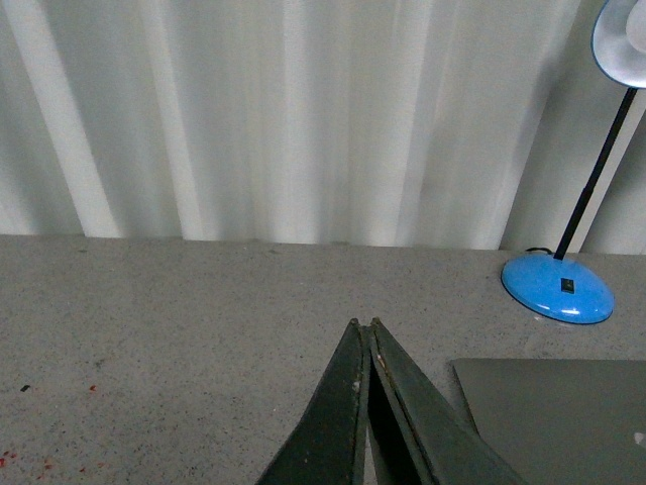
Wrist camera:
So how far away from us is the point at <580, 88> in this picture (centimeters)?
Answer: 49.4 centimeters
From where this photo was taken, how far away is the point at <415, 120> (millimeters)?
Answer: 521 millimeters
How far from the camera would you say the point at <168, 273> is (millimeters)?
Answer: 544 millimeters
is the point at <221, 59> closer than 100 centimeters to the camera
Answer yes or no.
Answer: yes
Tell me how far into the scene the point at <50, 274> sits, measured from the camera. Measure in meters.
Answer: 0.531 meters
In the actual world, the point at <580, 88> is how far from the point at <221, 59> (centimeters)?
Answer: 44.4 centimeters
